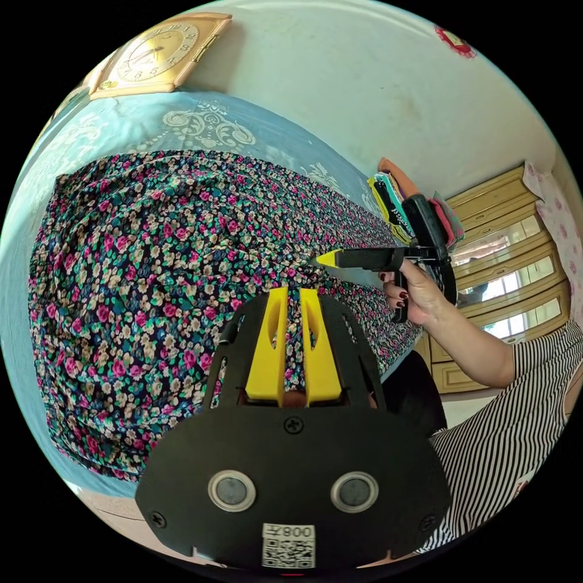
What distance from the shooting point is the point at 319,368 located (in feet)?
0.233

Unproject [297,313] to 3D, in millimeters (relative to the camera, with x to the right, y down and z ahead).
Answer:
(4, 26, 262)

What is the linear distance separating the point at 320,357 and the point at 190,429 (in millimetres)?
61

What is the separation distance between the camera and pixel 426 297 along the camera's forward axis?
0.628 feet

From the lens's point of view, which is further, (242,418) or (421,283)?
(421,283)

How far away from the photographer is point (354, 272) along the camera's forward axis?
1.338 feet

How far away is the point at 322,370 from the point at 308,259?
0.249 metres

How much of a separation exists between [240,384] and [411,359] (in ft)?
2.137

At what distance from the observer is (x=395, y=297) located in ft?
0.723

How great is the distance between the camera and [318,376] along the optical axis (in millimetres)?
68

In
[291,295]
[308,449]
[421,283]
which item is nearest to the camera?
[308,449]

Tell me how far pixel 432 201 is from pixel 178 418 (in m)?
1.692

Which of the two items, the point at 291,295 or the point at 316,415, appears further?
the point at 291,295

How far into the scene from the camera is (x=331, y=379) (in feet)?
0.220

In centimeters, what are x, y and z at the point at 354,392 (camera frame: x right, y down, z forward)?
(2.5, 3.9, 6.1)

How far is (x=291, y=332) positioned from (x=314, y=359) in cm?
17.1

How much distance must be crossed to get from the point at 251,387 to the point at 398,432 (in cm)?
5.9

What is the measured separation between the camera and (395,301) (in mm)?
224

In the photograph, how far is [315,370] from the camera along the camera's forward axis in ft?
0.231

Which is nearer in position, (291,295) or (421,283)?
(421,283)

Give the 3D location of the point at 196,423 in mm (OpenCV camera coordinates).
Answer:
(-35, 44, 43)

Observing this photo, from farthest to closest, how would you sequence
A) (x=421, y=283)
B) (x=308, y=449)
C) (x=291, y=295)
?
(x=291, y=295) → (x=421, y=283) → (x=308, y=449)

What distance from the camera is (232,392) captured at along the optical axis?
60 millimetres
